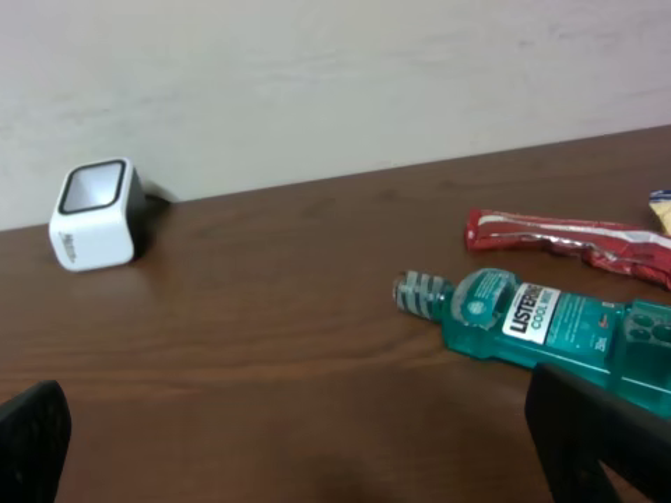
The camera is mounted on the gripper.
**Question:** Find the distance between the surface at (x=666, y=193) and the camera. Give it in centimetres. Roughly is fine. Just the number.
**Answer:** 43

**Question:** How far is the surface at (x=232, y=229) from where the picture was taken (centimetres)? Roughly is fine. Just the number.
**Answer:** 53

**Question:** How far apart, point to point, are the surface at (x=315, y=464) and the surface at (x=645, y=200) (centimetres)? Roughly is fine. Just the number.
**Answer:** 42

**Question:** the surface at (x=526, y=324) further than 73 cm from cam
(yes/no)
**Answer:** no

